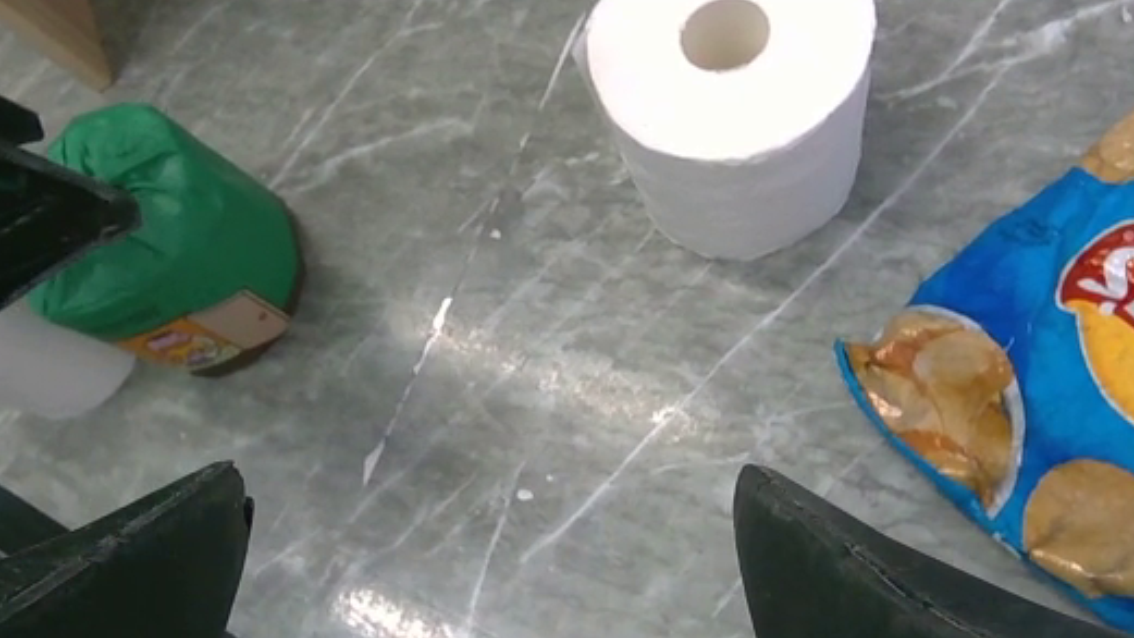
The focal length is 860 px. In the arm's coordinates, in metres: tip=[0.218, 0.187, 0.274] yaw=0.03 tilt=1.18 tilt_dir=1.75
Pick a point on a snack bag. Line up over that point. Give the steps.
Snack bag: pixel (1034, 373)
Spot straight below the gripper: (705, 573)
Error right in the image ≈ 0.138 m
Error up in the image ≈ 0.073 m
Image right, in the arm's axes = (cos(yaw), sin(yaw)) = (cos(0.03), sin(0.03)) = (1.000, 0.030)
Image up, in the arm's axes = (-sin(yaw), cos(yaw)) = (-0.030, 1.000)
Move = error right × image right + error up × image up = 0.138 × (1.000, 0.030) + 0.073 × (-0.030, 1.000) = (0.136, 0.077) m
New position = tip + move = (0.218, 0.187) + (0.136, 0.077) = (0.354, 0.264) m
Distance to move = √(0.136² + 0.077²) = 0.156 m
Lined up to begin with (within 0.02 m)? 0.156 ≥ 0.02, so no
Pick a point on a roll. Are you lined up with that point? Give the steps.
Roll: pixel (725, 46)
Spot straight below the gripper: (705, 573)
Error right in the image ≈ 0.033 m
Error up in the image ≈ 0.207 m
Image right, in the arm's axes = (cos(yaw), sin(yaw)) = (cos(0.03), sin(0.03)) = (1.000, 0.030)
Image up, in the arm's axes = (-sin(yaw), cos(yaw)) = (-0.030, 1.000)
Move = error right × image right + error up × image up = 0.033 × (1.000, 0.030) + 0.207 × (-0.030, 1.000) = (0.027, 0.208) m
New position = tip + move = (0.218, 0.187) + (0.027, 0.208) = (0.245, 0.395) m
Distance to move = √(0.027² + 0.208²) = 0.210 m
Lined up (within 0.02 m)? 0.210 ≥ 0.02, so no
